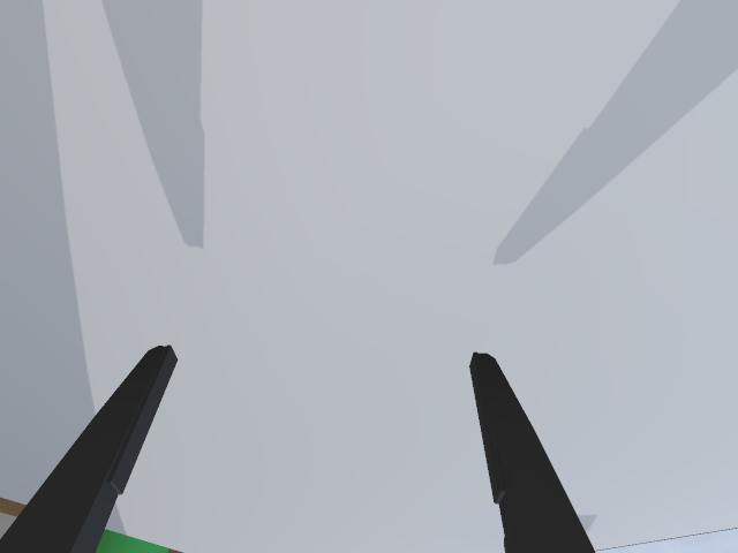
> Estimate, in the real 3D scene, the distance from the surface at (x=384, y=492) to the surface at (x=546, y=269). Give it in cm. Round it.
15 cm
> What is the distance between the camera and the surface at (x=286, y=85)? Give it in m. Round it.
0.07 m
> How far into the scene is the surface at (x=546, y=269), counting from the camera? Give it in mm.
97 mm
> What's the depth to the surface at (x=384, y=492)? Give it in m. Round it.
0.20 m
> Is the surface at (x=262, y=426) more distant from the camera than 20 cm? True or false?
false
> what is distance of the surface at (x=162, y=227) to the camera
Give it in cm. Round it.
9 cm
